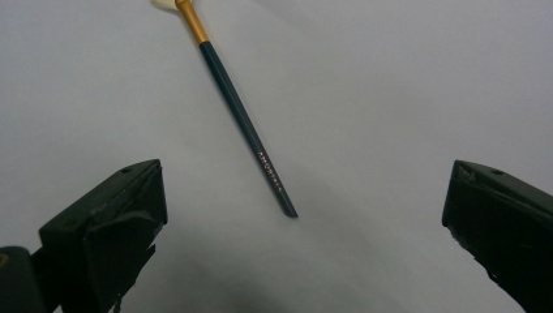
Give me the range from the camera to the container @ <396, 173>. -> can't see any container
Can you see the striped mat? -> no
The spot at <104, 112> to the spot at <314, 170>, how far? -> about 12.1 centimetres
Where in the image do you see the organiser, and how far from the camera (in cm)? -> not in the image
What's the depth to the spot at <59, 46>? -> about 16.4 centimetres
Find a brush and give the pixel. -> <240, 118>
